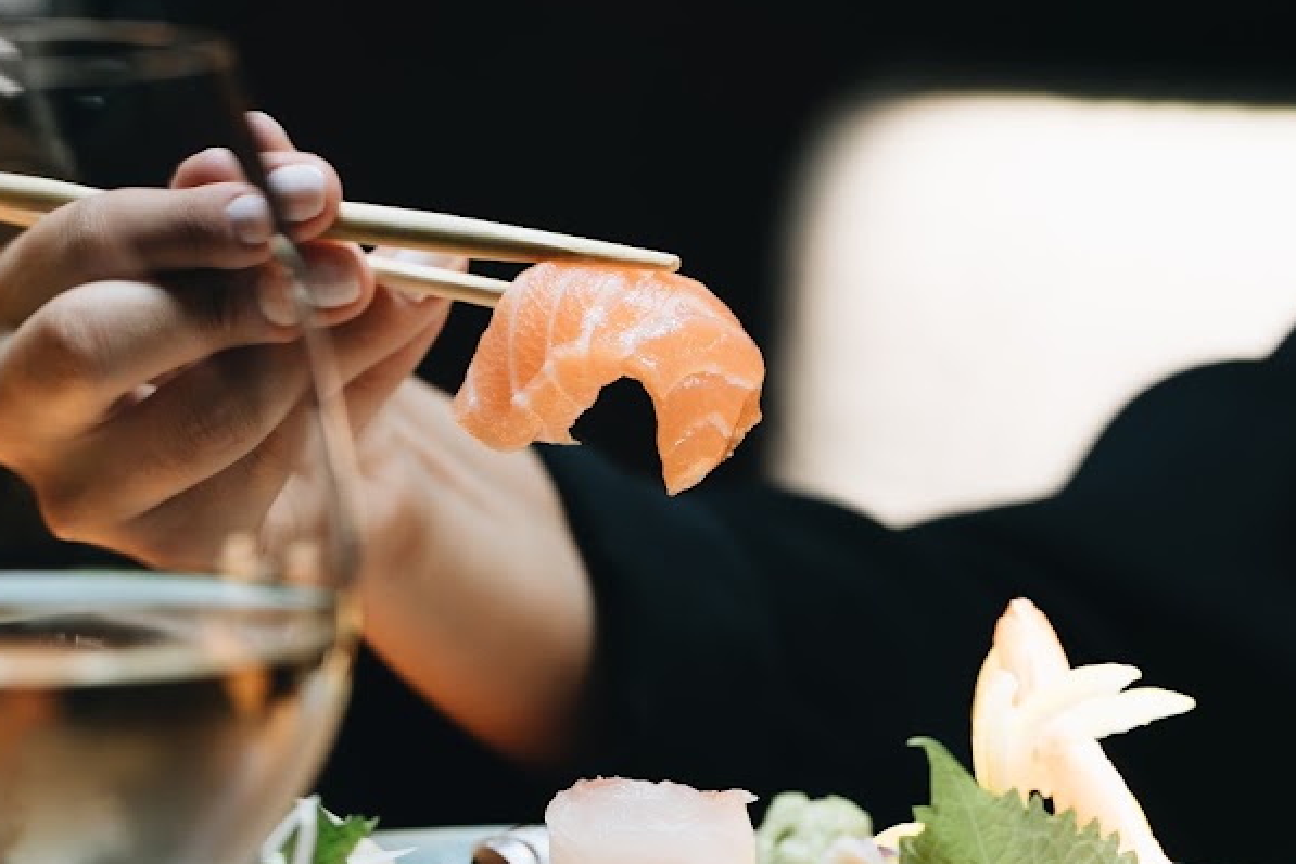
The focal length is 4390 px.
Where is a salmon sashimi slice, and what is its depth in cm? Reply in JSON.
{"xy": [608, 346], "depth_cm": 90.3}
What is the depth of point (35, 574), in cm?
57.1
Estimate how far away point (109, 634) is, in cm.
56.3
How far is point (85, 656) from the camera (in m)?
0.56
